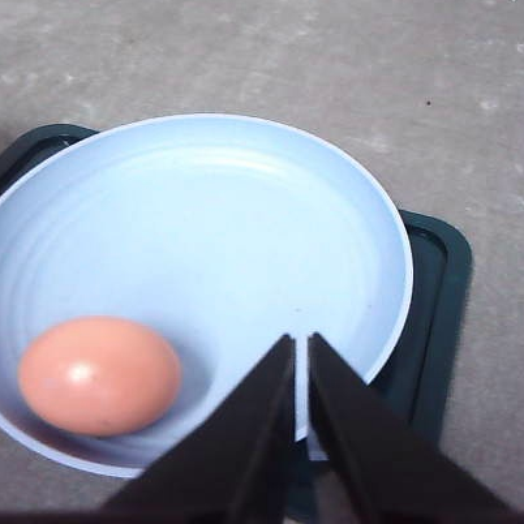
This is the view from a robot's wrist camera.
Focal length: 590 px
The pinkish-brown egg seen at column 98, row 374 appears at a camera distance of 209 millimetres.
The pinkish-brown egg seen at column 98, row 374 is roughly 58 millimetres across.
